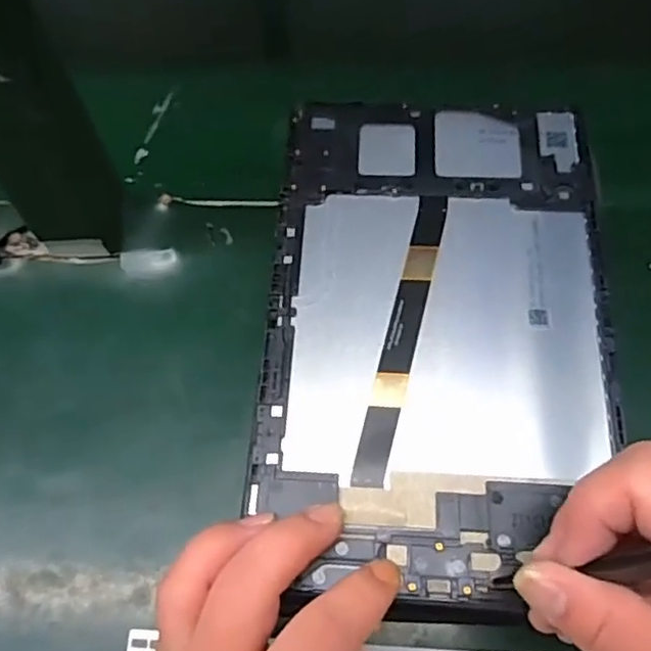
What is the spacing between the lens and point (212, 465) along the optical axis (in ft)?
1.05

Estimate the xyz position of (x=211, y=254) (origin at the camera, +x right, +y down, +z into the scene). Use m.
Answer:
(-0.065, -0.040, 0.371)

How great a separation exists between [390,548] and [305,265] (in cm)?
13.2

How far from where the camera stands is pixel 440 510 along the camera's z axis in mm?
250

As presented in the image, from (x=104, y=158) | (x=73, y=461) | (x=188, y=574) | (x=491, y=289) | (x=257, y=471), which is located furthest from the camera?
(x=104, y=158)

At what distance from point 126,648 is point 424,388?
17.2 cm

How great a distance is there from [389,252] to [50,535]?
20.9 cm

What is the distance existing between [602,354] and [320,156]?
0.16 m

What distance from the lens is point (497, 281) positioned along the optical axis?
0.29m

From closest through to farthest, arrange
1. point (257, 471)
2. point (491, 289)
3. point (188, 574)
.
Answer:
1. point (188, 574)
2. point (257, 471)
3. point (491, 289)

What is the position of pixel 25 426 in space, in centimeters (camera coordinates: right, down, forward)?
(-15.5, 5.2, 33.3)

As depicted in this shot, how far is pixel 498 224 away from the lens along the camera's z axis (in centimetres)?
30.8

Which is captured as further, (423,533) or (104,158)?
(104,158)

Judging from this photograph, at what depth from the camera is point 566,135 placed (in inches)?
12.93

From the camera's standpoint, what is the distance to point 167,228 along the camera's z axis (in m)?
0.38

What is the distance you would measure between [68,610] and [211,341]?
0.14m

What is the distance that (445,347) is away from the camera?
0.925ft

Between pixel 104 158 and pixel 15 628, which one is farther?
pixel 104 158

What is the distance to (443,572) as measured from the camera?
0.788 feet

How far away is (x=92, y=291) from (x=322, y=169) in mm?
144

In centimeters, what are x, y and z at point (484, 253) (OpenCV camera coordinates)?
(7.3, -3.3, 30.1)

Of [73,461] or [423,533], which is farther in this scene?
[73,461]

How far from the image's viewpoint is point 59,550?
30.2 cm
